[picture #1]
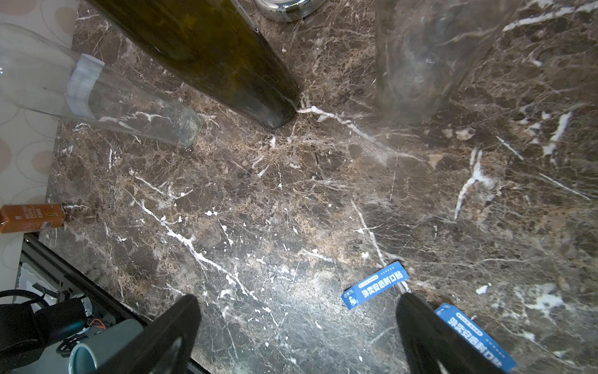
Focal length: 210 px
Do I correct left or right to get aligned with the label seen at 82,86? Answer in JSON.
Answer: {"answer": "left"}
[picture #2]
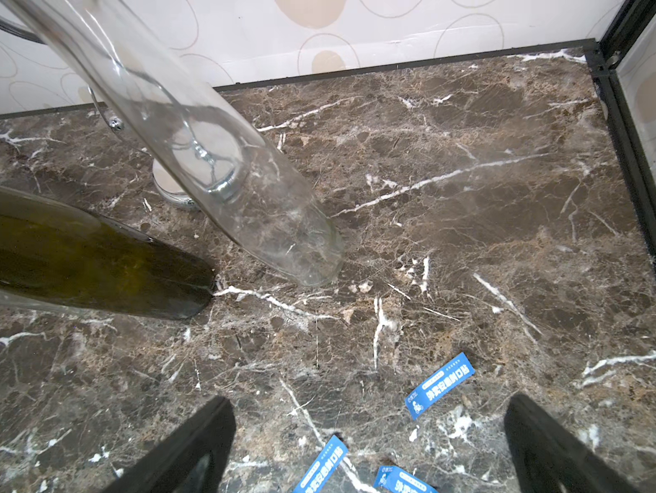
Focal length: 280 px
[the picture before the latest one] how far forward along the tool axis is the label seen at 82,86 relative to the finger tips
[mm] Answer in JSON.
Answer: {"answer_mm": 173}
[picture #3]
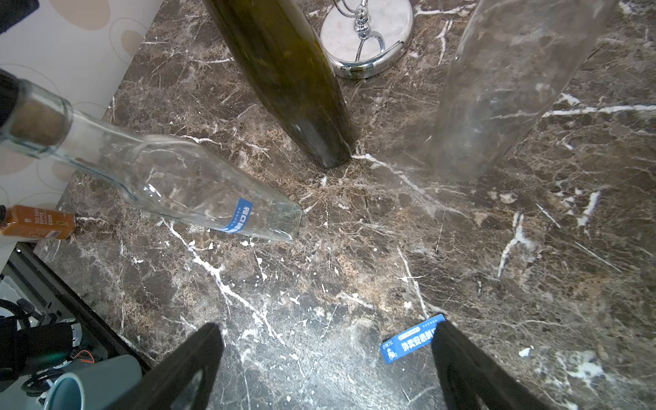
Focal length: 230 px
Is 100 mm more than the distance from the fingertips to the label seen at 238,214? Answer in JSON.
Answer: {"answer": false}
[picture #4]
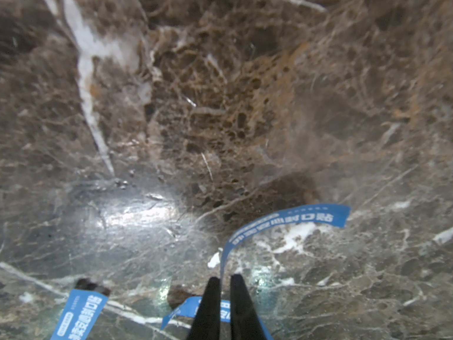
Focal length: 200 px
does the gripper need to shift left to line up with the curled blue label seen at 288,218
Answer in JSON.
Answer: {"answer": false}
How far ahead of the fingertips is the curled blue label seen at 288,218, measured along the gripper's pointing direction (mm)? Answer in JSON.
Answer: {"answer_mm": 20}
